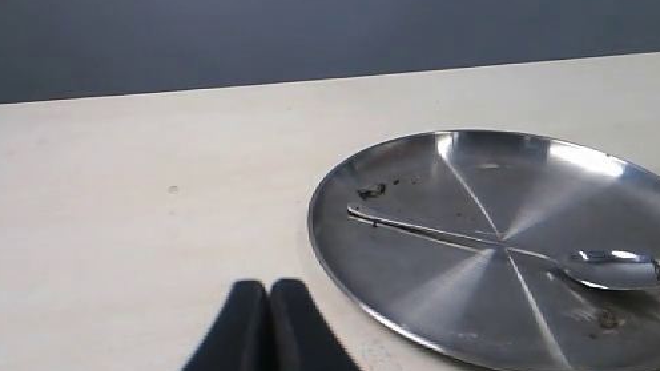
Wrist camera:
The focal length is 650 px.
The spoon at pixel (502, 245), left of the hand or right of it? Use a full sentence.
Horizontally, the spoon at pixel (502, 245) is offset from the gripper to the right.
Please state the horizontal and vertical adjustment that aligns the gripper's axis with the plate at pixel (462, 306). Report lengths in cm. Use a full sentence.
In the gripper's own frame, pointing the fingers straight at the plate at pixel (462, 306) calls for a shift of 11.8 cm right and 14.9 cm down.
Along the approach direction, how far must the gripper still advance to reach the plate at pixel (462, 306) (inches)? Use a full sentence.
The plate at pixel (462, 306) lies ahead of the gripper tips, along the gripper axis, by 9.2 in.
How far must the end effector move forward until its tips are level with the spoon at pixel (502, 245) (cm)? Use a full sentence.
Along the tool axis, the spoon at pixel (502, 245) sits beyond the tool tip by 28.7 cm.
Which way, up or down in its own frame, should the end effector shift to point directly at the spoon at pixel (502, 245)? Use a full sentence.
For pointing at the spoon at pixel (502, 245), the required vertical shift in the end effector's frame is down.
